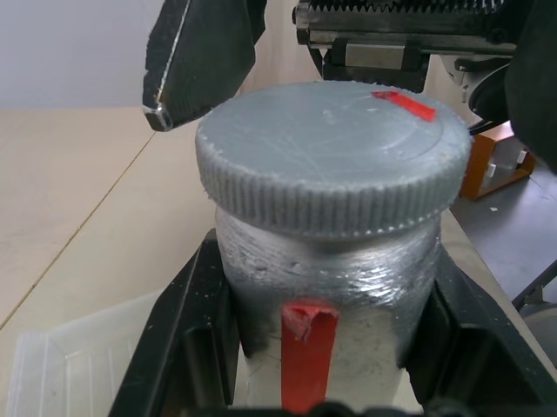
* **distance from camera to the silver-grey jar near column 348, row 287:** 5.6 centimeters
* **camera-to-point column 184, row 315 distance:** 6.1 centimeters
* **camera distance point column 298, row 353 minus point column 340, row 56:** -4.5 centimeters
